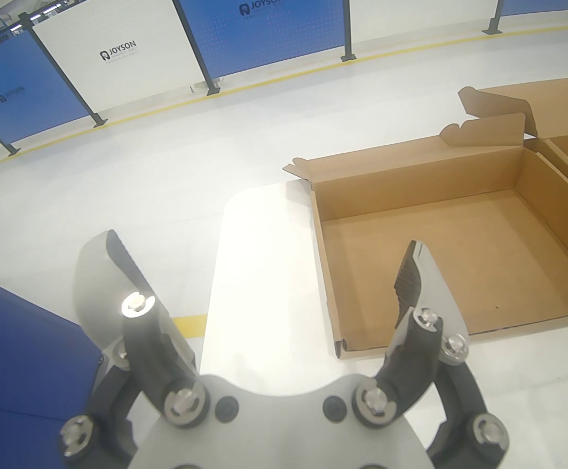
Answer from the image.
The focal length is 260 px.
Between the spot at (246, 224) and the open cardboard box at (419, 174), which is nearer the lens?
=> open cardboard box at (419, 174)
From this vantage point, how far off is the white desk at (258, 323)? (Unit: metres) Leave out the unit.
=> 0.34
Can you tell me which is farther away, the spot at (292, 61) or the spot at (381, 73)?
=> spot at (292, 61)
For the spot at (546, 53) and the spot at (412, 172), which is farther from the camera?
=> spot at (546, 53)
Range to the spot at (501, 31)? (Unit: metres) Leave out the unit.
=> 2.45
